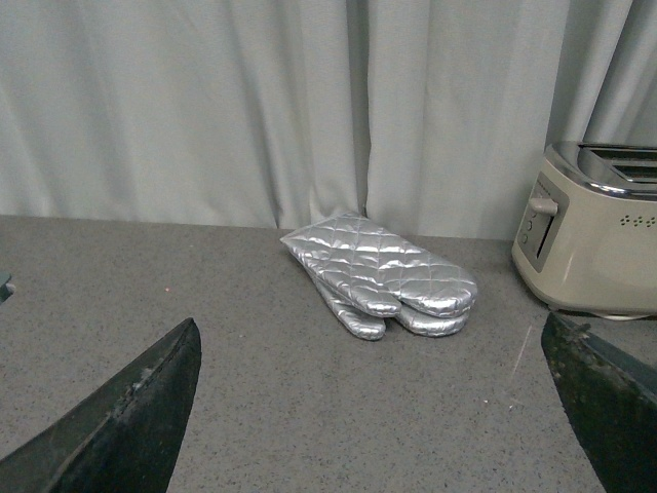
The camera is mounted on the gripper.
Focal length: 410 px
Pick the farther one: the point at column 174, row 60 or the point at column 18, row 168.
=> the point at column 18, row 168
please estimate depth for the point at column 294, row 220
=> 697mm
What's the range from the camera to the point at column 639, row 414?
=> 71mm
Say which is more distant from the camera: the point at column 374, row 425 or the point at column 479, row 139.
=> the point at column 479, row 139
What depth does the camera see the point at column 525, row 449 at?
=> 373mm
